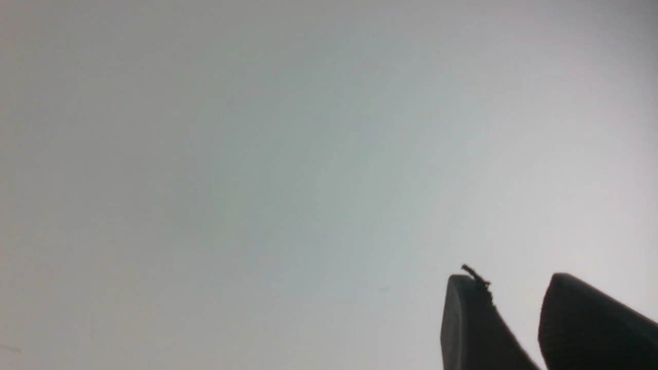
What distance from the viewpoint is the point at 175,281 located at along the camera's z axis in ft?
2.381

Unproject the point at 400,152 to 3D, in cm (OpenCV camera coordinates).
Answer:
(12.3, -6.8, 83.5)

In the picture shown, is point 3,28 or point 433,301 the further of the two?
point 433,301

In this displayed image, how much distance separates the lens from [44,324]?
0.672 metres

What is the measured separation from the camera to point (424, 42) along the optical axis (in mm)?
841

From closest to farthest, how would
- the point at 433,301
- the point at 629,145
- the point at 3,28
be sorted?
the point at 3,28 < the point at 433,301 < the point at 629,145

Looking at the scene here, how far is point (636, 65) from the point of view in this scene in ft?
3.190

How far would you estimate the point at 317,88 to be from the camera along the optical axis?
0.786 m

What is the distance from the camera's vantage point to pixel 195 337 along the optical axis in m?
0.732

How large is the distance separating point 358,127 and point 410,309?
0.343m

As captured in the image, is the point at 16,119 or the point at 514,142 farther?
the point at 514,142

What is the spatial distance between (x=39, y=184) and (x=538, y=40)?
90.3cm

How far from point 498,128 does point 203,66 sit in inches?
21.55

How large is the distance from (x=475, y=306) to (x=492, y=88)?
0.858 metres

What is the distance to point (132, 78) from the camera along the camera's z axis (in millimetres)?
703

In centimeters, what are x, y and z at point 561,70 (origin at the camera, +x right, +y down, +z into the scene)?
(45.5, -23.9, 92.3)

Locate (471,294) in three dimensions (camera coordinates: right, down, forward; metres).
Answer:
(0.031, 0.023, 0.102)

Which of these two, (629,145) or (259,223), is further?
(629,145)

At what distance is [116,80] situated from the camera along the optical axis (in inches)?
27.43

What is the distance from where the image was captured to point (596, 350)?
0.302 ft

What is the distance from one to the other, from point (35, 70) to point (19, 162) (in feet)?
0.442

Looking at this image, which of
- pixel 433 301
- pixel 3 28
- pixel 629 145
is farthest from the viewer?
pixel 629 145

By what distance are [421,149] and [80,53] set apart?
57.0cm
